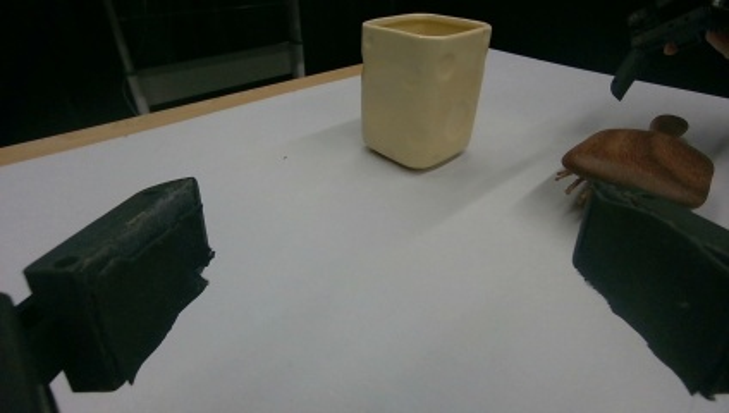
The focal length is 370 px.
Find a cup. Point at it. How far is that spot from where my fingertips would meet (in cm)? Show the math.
Where the fingertips would meet: pixel (398, 227), depth ~ 11.2 cm
Cup: pixel (423, 49), depth ~ 25.6 cm
Forward = object depth - fingertip depth = 25.6 - 11.2 = 14.4 cm
Right of the fingertips ~ 3.1 cm
Down from the fingertips ~ -11.4 cm
Total distance = sqrt(forward**2 + right**2 + down**2) = sqrt(14.4**2 + 3.1**2 + (-11.4)**2) = 18.6 cm
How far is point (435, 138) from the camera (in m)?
0.297
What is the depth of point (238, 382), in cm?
16.5
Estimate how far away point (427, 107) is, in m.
0.279
